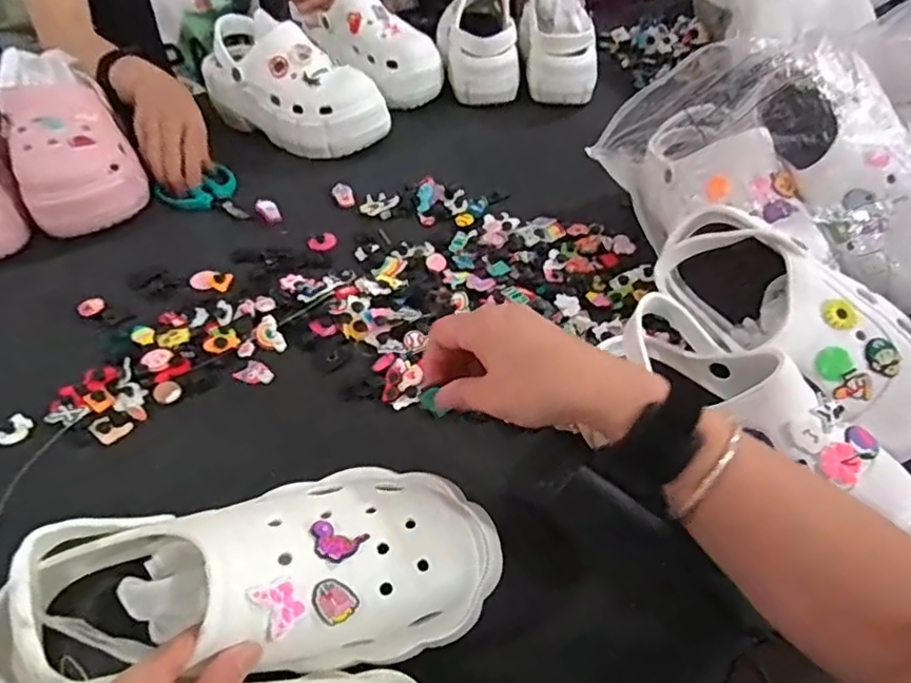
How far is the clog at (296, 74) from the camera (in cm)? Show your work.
Edges: (211, 52), (390, 132)
Real size ~ 24.7 cm
Size in pixels = sqrt((390 - 211)**2 + (132 - 52)**2) = 196 px
Focal length ~ 610 px
Depth = focal length * real size / size in pixels = 610 * 24.7 / 196 = 76.9 cm
